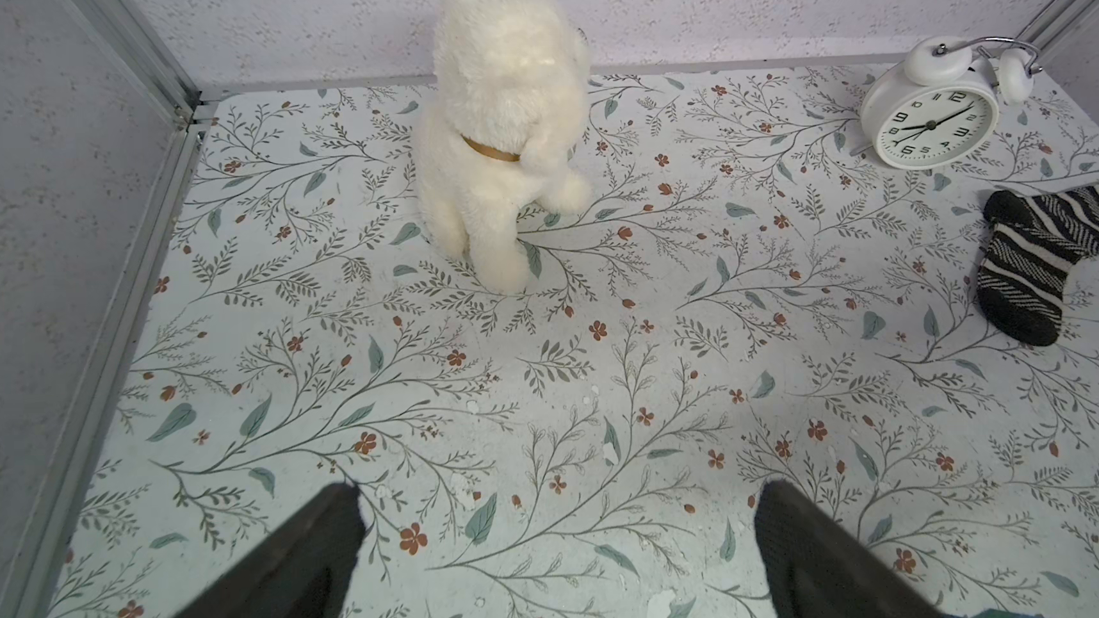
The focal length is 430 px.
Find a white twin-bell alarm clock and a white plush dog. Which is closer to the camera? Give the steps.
White twin-bell alarm clock: at (929, 109), depth: about 43.8 cm
White plush dog: at (498, 133), depth: about 28.6 cm
Depths: 28.6 < 43.8
Closer: white plush dog
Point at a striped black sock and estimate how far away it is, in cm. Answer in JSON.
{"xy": [1049, 229], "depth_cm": 46.3}
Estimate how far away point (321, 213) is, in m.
0.426
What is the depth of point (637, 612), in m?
0.294
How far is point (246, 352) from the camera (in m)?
0.358
